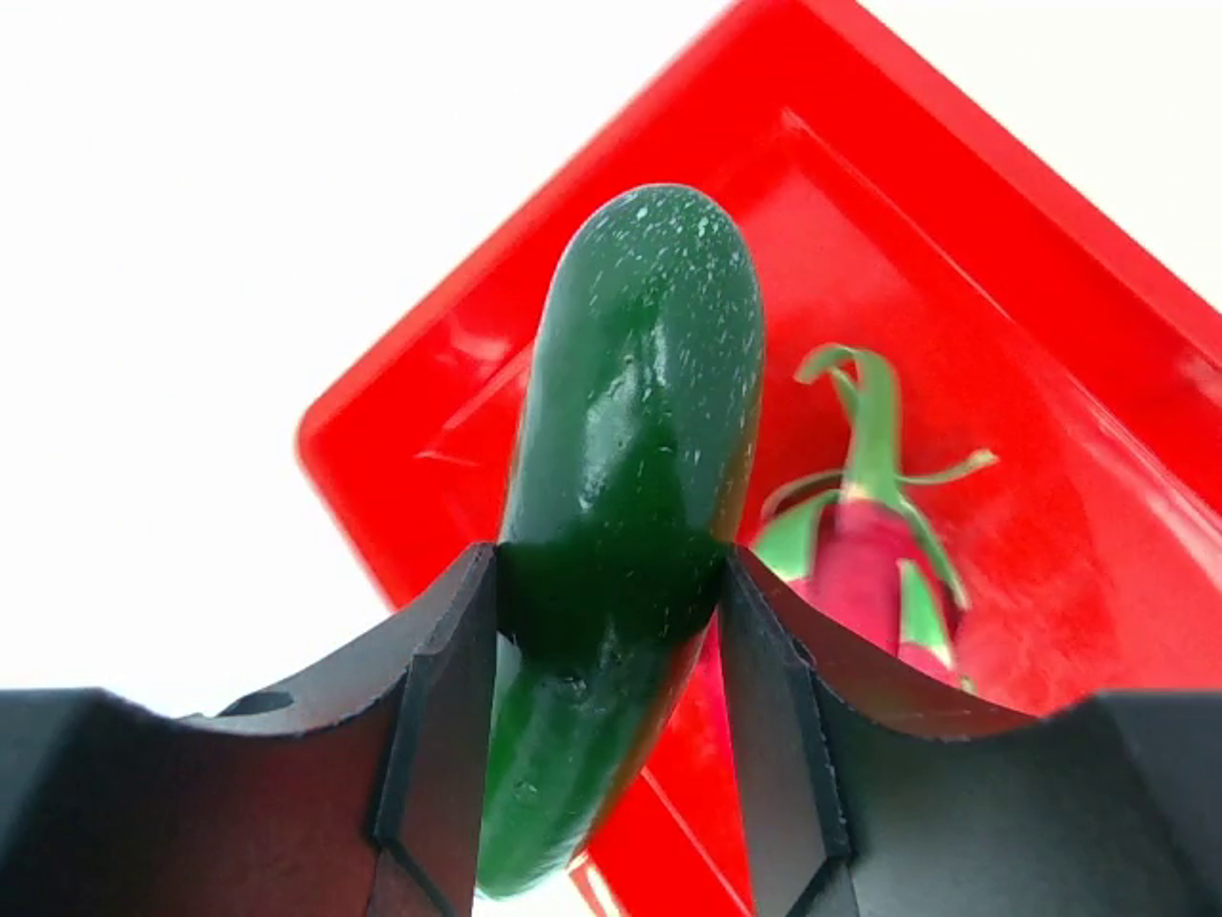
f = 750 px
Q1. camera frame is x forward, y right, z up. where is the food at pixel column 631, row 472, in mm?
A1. (116, 2, -1)

